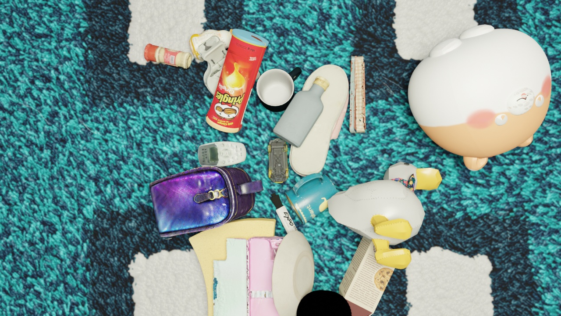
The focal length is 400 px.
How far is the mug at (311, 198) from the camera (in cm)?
91.2
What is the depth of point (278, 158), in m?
0.941
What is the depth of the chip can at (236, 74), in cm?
89.9
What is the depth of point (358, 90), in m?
0.925
